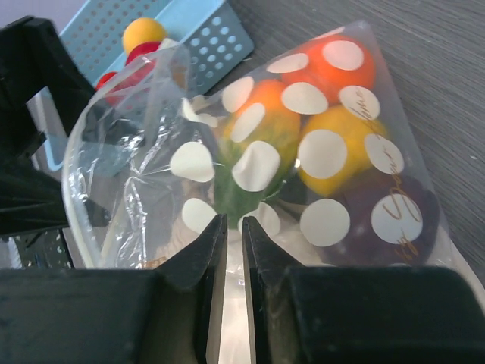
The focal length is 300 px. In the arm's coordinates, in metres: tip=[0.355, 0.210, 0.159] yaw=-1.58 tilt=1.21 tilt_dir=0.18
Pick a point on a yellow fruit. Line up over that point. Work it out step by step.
Yellow fruit: at (145, 29)
Spot straight below the gripper: (307, 245)
Gap right in the picture ≈ -0.171 m
Gap up in the picture ≈ 0.270 m
Picture right, in the arm's axes = (cos(yaw), sin(yaw)) = (cos(-1.58), sin(-1.58)) = (-0.009, -1.000)
Picture up, in the arm's axes = (-sin(yaw), cos(yaw)) = (1.000, -0.009)
Move = gap right * picture right + gap up * picture up = -0.171 * (-0.009, -1.000) + 0.270 * (1.000, -0.009) = (0.272, 0.169) m
Goal = tip + move = (0.355, 0.210) + (0.272, 0.169) = (0.627, 0.379) m
Length of the move = sqrt(0.272^2 + 0.169^2) = 0.320 m
Already lined up (within 0.02 m)? 0.320 >= 0.02, so no
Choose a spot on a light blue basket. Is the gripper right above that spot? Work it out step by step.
Light blue basket: at (208, 26)
Spot straight below the gripper: (307, 245)
Gap right in the picture ≈ -0.066 m
Gap up in the picture ≈ 0.211 m
Picture right, in the arm's axes = (cos(yaw), sin(yaw)) = (cos(-1.58), sin(-1.58)) = (-0.009, -1.000)
Picture up, in the arm's axes = (-sin(yaw), cos(yaw)) = (1.000, -0.009)
Move = gap right * picture right + gap up * picture up = -0.066 * (-0.009, -1.000) + 0.211 * (1.000, -0.009) = (0.212, 0.064) m
Goal = tip + move = (0.355, 0.210) + (0.212, 0.064) = (0.567, 0.274) m
Length of the move = sqrt(0.212^2 + 0.064^2) = 0.221 m
Lined up (within 0.02 m)? 0.221 >= 0.02, so no
